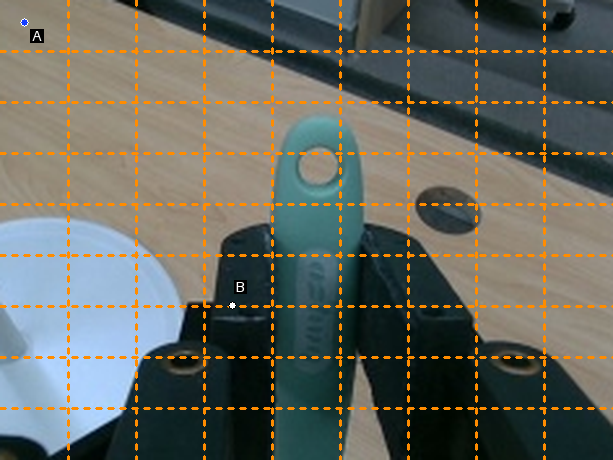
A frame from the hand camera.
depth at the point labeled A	56 cm
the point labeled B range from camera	8 cm
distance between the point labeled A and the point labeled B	61 cm
